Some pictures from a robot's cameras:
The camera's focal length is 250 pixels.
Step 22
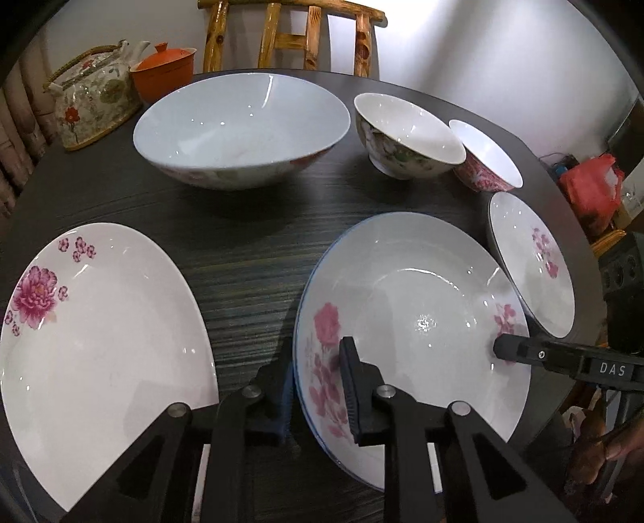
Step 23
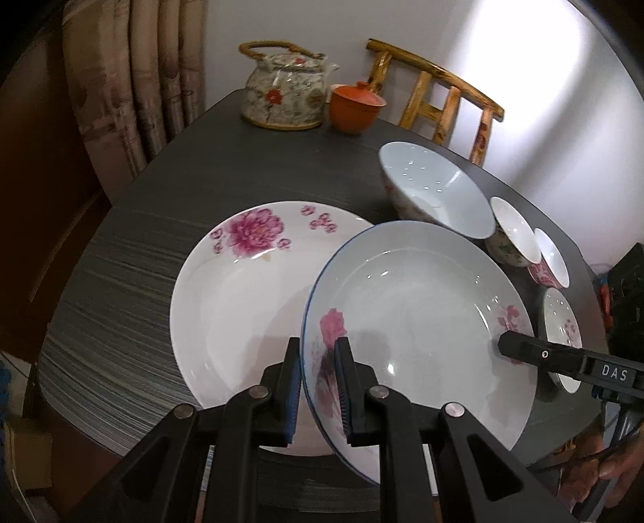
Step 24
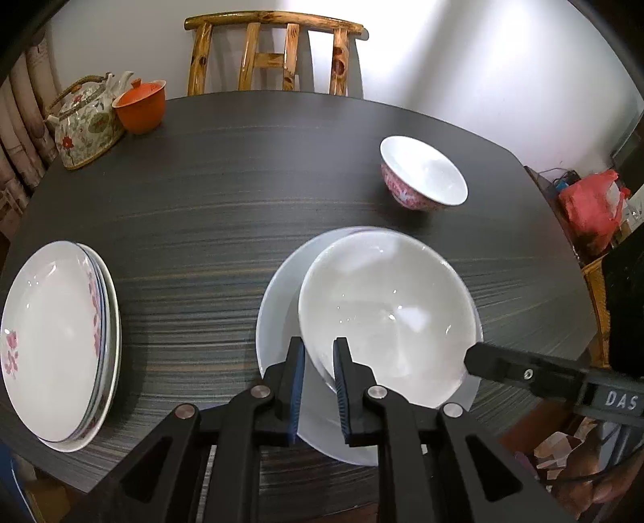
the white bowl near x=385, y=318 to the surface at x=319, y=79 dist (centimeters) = 64.8
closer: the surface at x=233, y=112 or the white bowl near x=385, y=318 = white bowl near x=385, y=318
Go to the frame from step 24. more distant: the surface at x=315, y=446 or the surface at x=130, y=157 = surface at x=130, y=157
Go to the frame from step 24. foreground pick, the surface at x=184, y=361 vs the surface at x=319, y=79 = surface at x=184, y=361
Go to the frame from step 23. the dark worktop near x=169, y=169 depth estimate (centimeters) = 23.6
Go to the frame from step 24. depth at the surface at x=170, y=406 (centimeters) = 14.0
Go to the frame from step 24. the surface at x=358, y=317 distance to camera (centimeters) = 15.3
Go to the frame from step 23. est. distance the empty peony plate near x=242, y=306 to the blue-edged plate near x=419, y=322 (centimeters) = 12.3
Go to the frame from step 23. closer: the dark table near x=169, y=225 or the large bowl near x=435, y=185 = dark table
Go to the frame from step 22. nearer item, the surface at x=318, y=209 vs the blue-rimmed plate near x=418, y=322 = blue-rimmed plate near x=418, y=322
